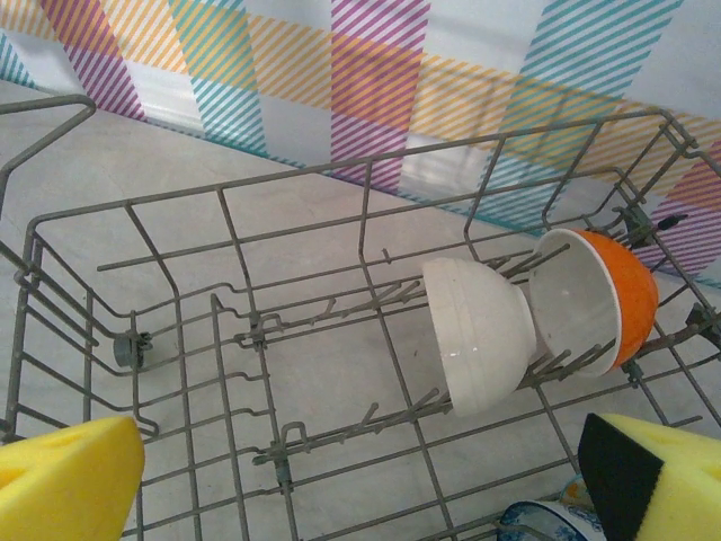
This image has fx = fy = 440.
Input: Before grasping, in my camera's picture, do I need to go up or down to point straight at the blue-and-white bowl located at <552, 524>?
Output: down
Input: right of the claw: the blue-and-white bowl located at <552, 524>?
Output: yes
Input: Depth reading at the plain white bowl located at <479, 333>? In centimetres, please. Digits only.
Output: 27.8
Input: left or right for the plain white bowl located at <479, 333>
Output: right
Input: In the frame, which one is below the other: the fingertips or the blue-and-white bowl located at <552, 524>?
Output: the blue-and-white bowl located at <552, 524>
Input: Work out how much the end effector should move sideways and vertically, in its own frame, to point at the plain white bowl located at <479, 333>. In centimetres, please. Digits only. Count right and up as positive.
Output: [7.6, -8.5]
